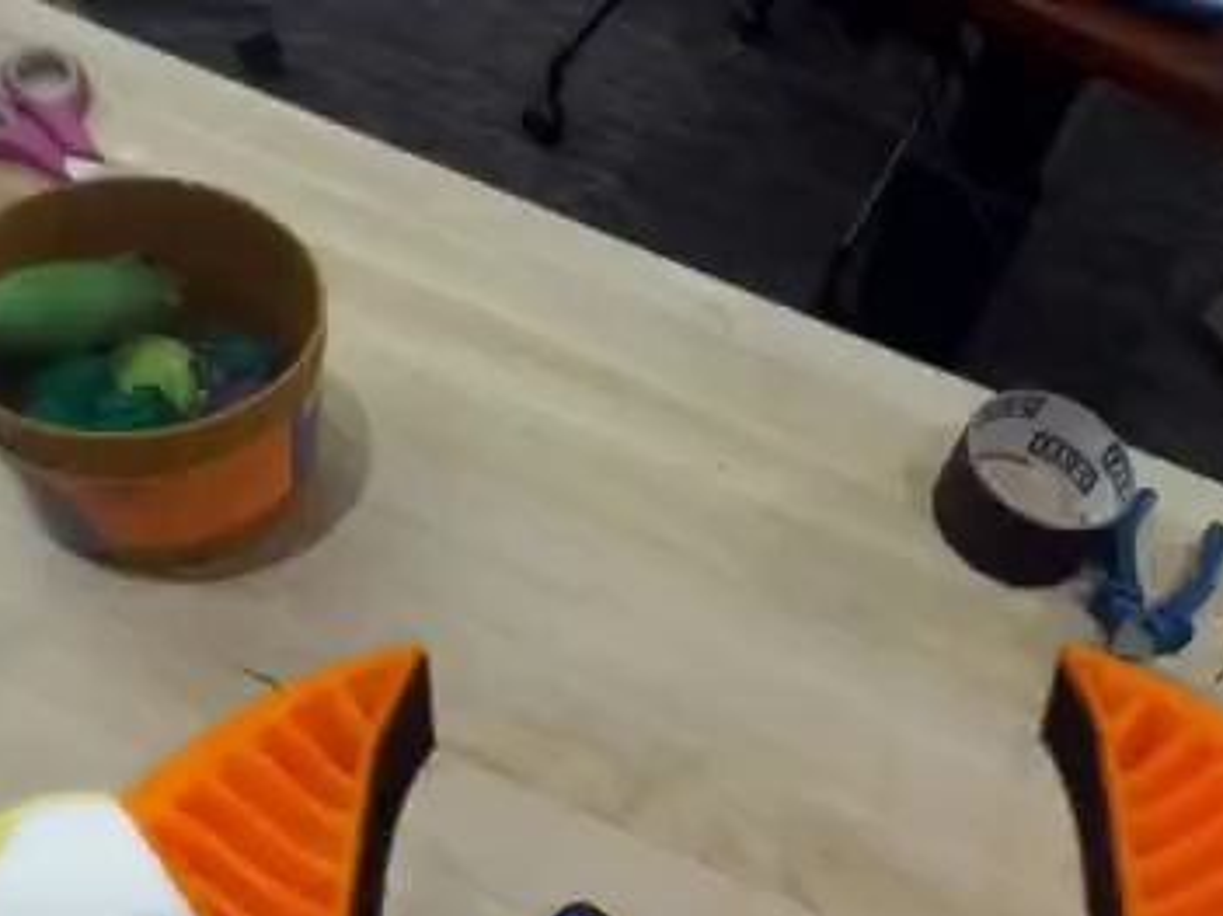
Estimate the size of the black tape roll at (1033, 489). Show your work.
Real size ≈ 9.7 cm
Edge pixels: (977, 569), (1084, 410)
Size in the image = √((1084 − 977)² + (569 − 410)²) = 192 px
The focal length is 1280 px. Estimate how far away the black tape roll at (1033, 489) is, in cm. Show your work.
Distance from the camera = focal length × real size ÷ size in the image = 1280 × 9.7 ÷ 192 = 64.7 cm
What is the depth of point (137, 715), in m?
0.49
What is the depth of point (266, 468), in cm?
50.3
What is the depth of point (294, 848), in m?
0.14
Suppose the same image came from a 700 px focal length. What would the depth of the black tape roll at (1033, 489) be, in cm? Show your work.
Distance from the camera = focal length × real size ÷ size in the image = 700 × 9.7 ÷ 192 = 35.4 cm
